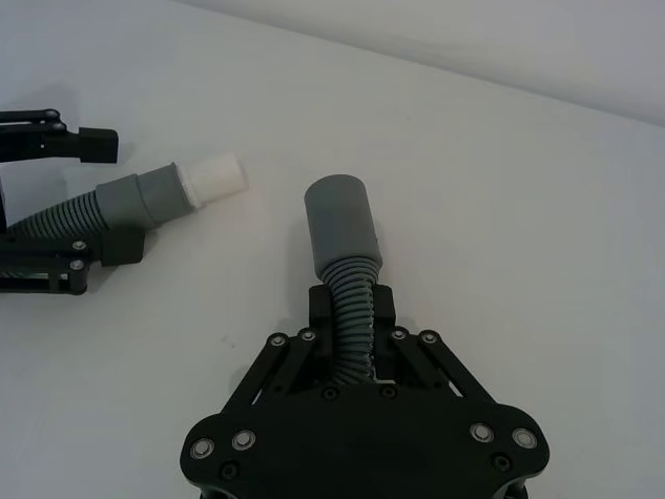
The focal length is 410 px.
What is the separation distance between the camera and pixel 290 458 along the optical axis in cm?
9.4

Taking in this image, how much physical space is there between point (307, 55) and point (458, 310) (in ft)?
0.57

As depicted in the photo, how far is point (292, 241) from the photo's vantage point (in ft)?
0.57

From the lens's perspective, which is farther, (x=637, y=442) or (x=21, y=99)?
(x=21, y=99)

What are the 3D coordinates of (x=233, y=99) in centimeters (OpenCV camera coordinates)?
(-5.3, -8.1, 22.2)

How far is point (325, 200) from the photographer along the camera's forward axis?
16.7cm

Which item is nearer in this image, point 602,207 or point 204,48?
point 602,207

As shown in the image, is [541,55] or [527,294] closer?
[527,294]

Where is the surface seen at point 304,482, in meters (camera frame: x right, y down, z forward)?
(-0.006, 0.051, 0.089)

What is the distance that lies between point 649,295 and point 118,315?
8.08 inches

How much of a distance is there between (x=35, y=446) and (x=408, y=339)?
131 mm

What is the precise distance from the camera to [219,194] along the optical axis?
183mm

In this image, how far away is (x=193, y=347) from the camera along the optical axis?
152 mm

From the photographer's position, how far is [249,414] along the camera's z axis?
106 mm

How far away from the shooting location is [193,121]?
0.701 ft

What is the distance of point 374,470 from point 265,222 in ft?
0.37

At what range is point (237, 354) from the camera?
0.15 m

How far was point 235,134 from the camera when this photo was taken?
207 millimetres

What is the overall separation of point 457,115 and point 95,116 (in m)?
0.19

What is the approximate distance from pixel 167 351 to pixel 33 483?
5.5 centimetres

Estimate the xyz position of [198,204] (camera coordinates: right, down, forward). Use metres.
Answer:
(-0.059, -0.020, 0.180)
